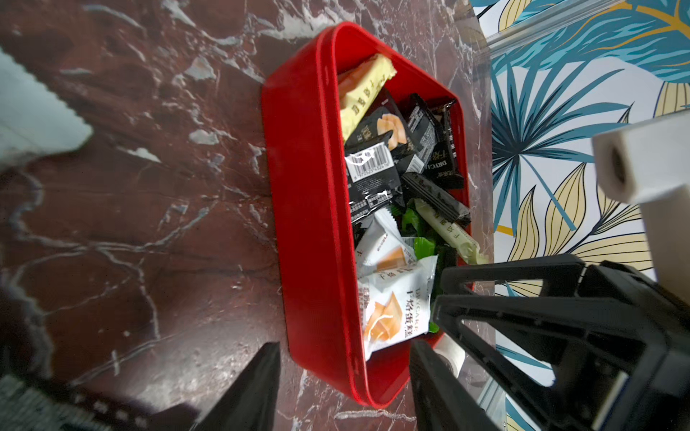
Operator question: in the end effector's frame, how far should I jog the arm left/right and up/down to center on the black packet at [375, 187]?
1.9 cm right and 3.4 cm up
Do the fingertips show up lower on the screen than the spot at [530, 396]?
no
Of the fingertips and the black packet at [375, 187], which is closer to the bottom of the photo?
the fingertips
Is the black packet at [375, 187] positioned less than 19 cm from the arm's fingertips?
yes
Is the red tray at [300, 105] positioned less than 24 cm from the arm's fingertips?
yes
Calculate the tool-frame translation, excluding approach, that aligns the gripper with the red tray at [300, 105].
2.1 cm left and 7.9 cm up
